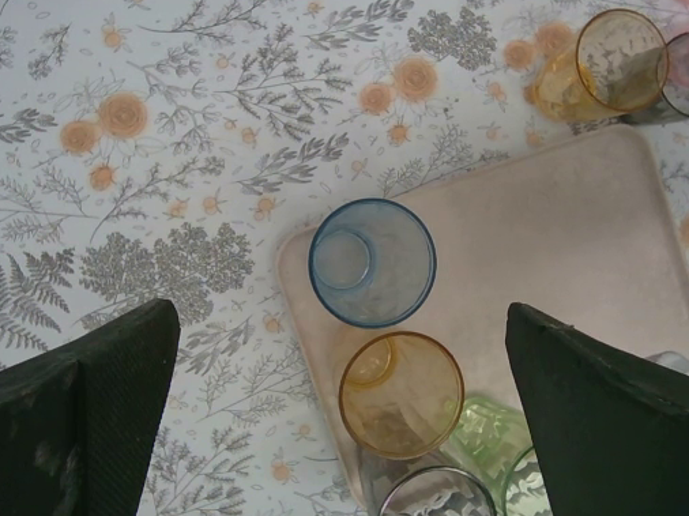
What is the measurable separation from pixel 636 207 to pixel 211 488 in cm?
47.9

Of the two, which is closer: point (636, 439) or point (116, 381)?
point (636, 439)

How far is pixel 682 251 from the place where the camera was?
53.4 cm

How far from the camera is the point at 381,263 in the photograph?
1.500 feet

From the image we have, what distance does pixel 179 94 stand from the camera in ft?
1.497

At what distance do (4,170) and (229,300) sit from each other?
216mm

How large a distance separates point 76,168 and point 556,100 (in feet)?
1.383

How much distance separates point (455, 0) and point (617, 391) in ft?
1.597

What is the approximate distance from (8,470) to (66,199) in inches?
16.62

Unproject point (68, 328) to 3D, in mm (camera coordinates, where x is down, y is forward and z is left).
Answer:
(60, 446, 233)

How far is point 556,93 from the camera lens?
1.530 ft

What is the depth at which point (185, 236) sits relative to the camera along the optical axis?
0.460 m

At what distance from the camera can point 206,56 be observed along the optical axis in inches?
18.08

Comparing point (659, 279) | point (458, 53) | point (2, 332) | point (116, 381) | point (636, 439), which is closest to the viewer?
point (636, 439)

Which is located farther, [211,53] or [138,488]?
[211,53]

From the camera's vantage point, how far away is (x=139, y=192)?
0.453 metres

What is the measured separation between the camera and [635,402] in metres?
0.084

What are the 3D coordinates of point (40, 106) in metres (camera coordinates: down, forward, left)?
(-0.127, 0.438, 0.256)

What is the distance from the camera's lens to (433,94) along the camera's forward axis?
493 mm

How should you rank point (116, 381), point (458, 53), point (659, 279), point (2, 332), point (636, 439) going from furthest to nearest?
point (659, 279), point (458, 53), point (2, 332), point (116, 381), point (636, 439)

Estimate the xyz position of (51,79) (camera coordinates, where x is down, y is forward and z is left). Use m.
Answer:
(-0.151, 0.439, 0.248)

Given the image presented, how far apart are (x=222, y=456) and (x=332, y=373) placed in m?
0.121

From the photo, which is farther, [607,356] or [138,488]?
[138,488]
